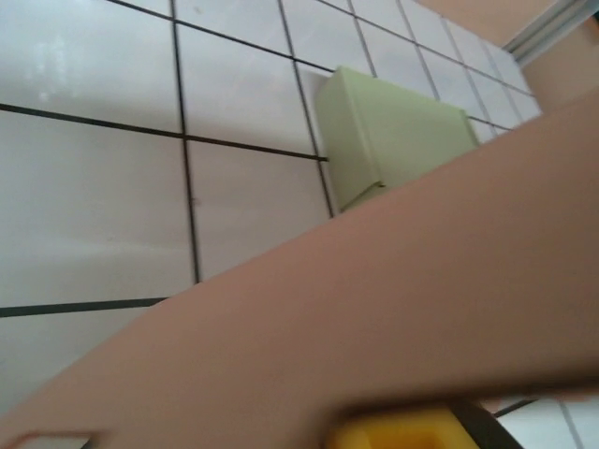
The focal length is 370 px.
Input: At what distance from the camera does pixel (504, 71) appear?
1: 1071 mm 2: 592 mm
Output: 2
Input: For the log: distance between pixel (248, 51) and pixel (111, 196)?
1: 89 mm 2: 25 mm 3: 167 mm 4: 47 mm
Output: 3
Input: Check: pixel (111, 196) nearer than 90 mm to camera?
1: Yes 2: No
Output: 2
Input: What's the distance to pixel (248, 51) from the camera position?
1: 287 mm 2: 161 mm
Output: 1
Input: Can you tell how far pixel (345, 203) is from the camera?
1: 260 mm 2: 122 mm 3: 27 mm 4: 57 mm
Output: 1
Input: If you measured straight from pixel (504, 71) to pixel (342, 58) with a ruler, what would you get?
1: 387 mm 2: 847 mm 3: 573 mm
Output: 1
